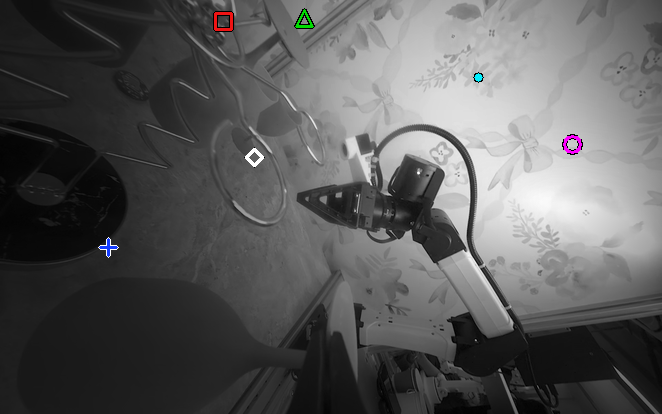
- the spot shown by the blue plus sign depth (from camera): 30.0 cm
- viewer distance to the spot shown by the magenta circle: 58.1 cm
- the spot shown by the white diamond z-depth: 64.3 cm
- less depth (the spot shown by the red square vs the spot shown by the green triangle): the spot shown by the red square
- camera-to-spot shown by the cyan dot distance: 63.6 cm
